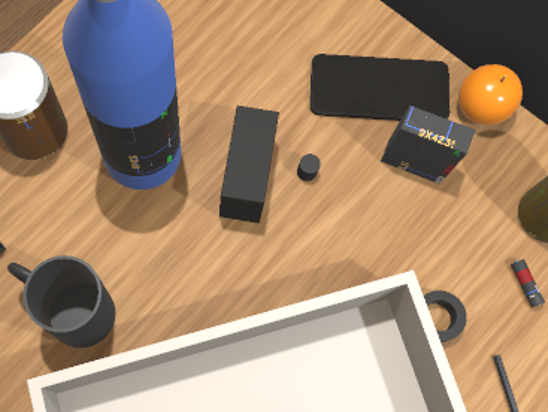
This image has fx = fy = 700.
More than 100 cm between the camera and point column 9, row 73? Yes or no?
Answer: No
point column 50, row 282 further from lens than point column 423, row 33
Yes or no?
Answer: No
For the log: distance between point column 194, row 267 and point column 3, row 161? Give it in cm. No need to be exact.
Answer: 25 cm
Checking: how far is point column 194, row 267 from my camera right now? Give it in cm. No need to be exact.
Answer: 74 cm
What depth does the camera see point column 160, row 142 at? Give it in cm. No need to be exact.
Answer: 67 cm
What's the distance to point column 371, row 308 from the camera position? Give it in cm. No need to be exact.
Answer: 74 cm
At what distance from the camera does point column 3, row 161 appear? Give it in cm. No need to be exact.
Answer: 76 cm
